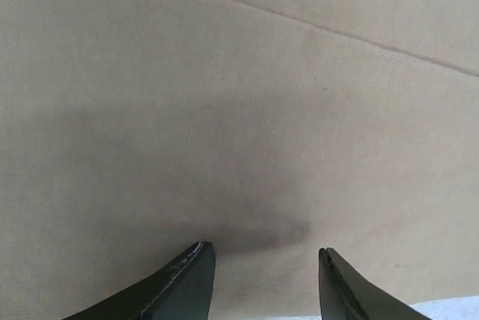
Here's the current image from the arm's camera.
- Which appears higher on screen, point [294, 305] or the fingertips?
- In the image, the fingertips appear higher than point [294, 305].
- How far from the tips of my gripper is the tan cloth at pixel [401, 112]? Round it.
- Around 3 in to the tan cloth at pixel [401, 112].
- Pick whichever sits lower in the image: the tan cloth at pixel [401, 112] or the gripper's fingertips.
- The gripper's fingertips are lower in the image.
